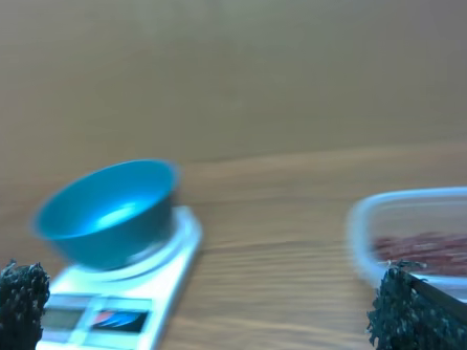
In its own frame, the gripper should go toward the white scale at (108,307) by 11.1 cm left and 20.9 cm down.
The gap from the gripper tips to the blue bowl at (119,201) is around 39.9 cm.
